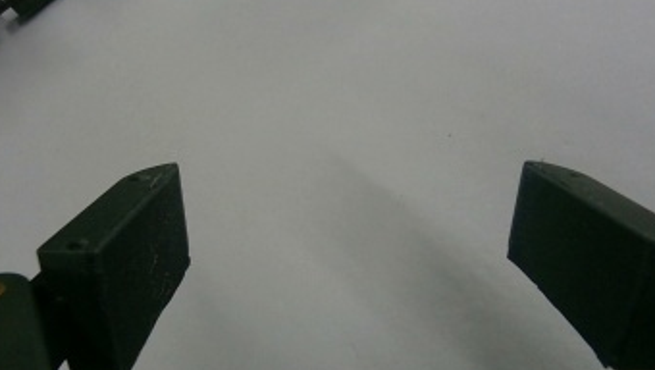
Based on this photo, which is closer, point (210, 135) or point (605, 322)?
point (605, 322)

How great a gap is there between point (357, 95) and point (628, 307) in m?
0.138

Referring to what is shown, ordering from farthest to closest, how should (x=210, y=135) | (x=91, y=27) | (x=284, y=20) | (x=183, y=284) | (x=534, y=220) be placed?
(x=91, y=27), (x=284, y=20), (x=210, y=135), (x=183, y=284), (x=534, y=220)

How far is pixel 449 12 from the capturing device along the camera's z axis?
0.645 feet

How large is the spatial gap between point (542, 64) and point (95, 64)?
249 millimetres

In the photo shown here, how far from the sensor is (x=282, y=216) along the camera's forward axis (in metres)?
0.168

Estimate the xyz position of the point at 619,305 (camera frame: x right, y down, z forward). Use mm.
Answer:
(49, 20, 71)

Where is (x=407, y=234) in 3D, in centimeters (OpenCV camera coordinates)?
(2.8, 1.8, 14.9)

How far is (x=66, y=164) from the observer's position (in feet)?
0.727

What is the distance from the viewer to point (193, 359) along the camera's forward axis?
0.150 metres

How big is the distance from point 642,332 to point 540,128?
3.95 inches

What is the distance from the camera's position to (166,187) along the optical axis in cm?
9.1

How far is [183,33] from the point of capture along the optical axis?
9.75 inches

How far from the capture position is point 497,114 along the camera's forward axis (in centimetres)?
16.3

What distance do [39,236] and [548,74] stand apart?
0.241 m

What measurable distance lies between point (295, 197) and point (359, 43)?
0.085m

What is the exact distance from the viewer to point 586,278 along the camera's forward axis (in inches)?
3.09

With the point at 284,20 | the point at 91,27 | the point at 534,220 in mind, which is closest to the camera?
the point at 534,220

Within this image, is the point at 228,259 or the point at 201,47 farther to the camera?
the point at 201,47

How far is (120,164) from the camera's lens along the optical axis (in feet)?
0.688

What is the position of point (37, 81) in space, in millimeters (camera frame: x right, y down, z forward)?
(-189, -67, 269)

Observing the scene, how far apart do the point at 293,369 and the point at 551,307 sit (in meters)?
0.083

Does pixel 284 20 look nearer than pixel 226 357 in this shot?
No
